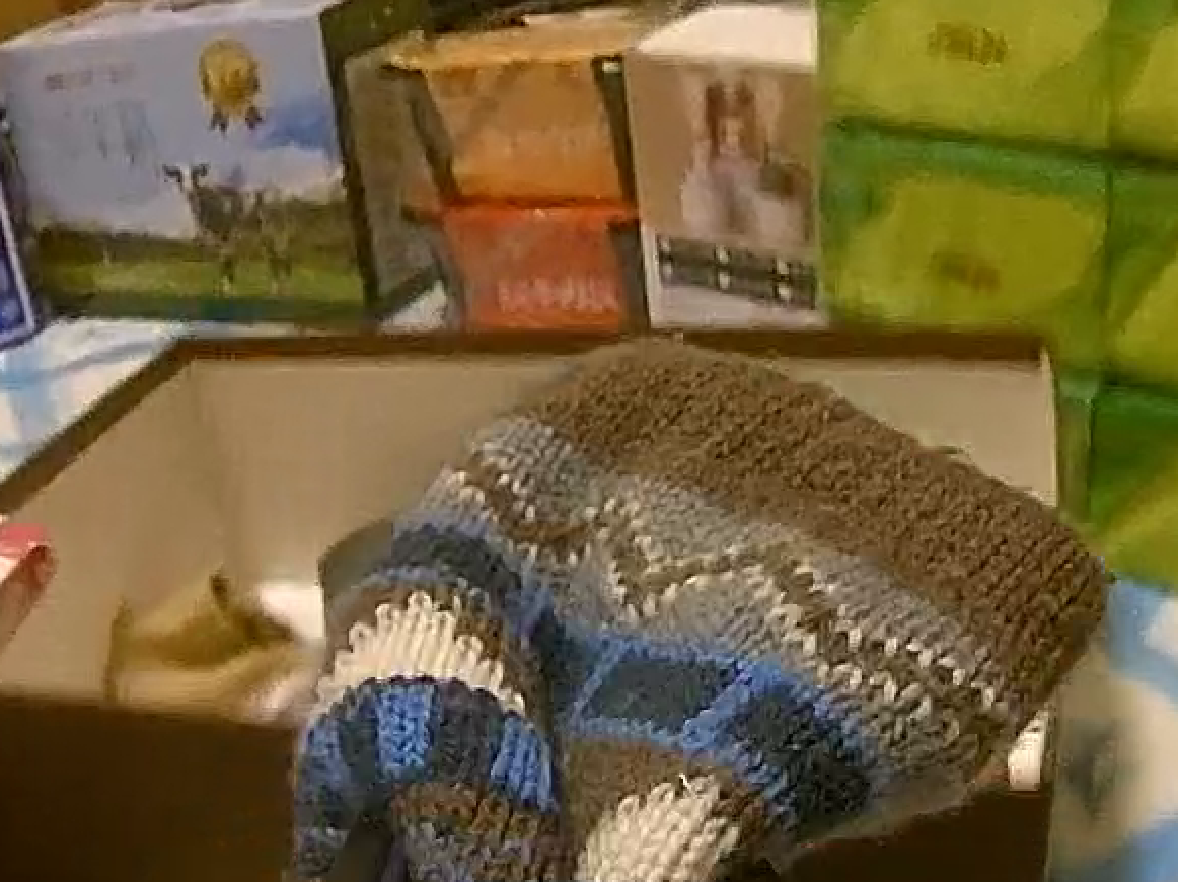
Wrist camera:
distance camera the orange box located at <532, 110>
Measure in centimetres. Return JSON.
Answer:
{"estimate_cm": 80.3}
